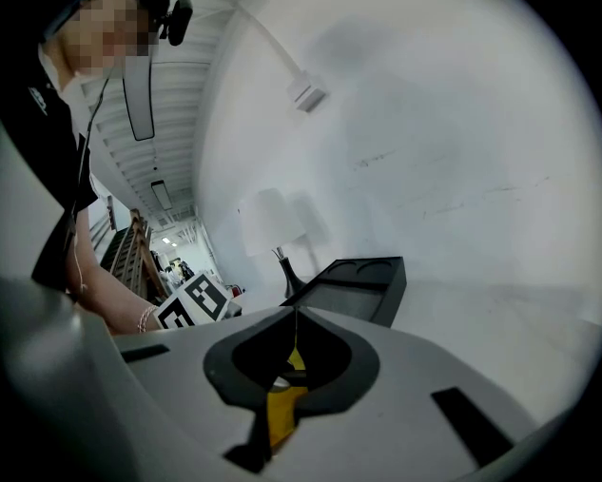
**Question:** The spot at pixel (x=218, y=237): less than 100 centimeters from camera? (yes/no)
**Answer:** No

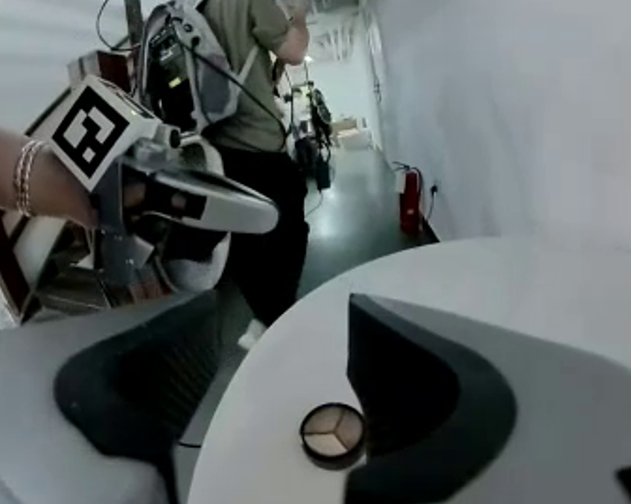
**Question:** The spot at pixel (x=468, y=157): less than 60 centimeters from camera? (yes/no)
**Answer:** No

